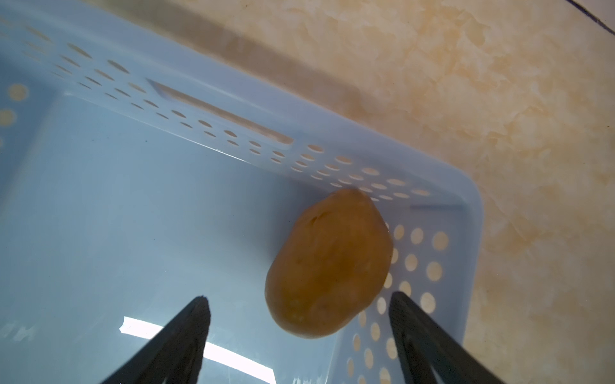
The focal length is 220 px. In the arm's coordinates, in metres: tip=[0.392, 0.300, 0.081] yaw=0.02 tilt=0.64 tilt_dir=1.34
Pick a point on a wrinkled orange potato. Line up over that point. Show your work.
Wrinkled orange potato: pixel (330, 267)
Going straight down, the gripper lands at: (294, 293)
Gap right in the picture: about 0.017 m
Gap up in the picture: about 0.013 m
Picture right, in the arm's axes = (cos(yaw), sin(yaw)) = (cos(0.02), sin(0.02)) = (1.000, 0.020)
Picture up, in the arm's axes = (-sin(yaw), cos(yaw)) = (-0.020, 1.000)
Move = gap right * picture right + gap up * picture up = 0.017 * (1.000, 0.020) + 0.013 * (-0.020, 1.000) = (0.017, 0.013) m
Target = tip + move = (0.392, 0.300) + (0.017, 0.013) = (0.409, 0.313) m
Distance to move = sqrt(0.017^2 + 0.013^2) = 0.021 m
Lined up already (within 0.02 m)? 0.021 >= 0.02, so no
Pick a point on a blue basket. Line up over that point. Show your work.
Blue basket: pixel (144, 218)
Going straight down, the gripper lands at: (294, 293)
Gap right in the picture: about -0.095 m
Gap up in the picture: about 0.036 m
Picture right, in the arm's axes = (cos(yaw), sin(yaw)) = (cos(0.02), sin(0.02)) = (1.000, 0.020)
Picture up, in the arm's axes = (-sin(yaw), cos(yaw)) = (-0.020, 1.000)
Move = gap right * picture right + gap up * picture up = -0.095 * (1.000, 0.020) + 0.036 * (-0.020, 1.000) = (-0.096, 0.034) m
Target = tip + move = (0.392, 0.300) + (-0.096, 0.034) = (0.296, 0.334) m
Distance to move = sqrt((-0.096)^2 + 0.034^2) = 0.102 m
Lined up already (within 0.02 m)? 0.102 >= 0.02, so no
